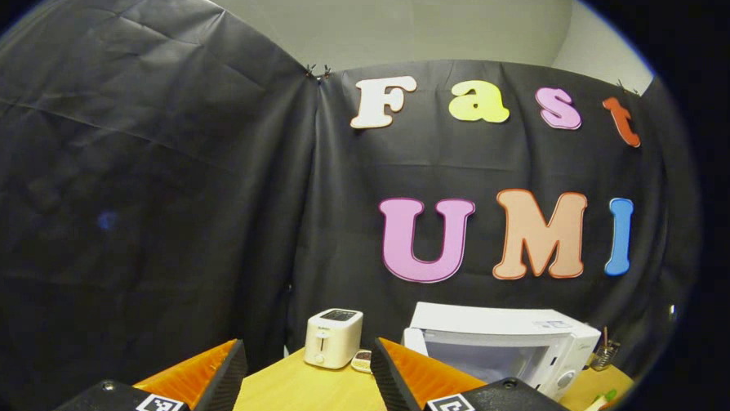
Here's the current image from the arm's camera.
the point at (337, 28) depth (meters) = 1.37
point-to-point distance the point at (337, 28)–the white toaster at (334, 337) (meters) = 1.91
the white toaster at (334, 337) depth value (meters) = 0.59
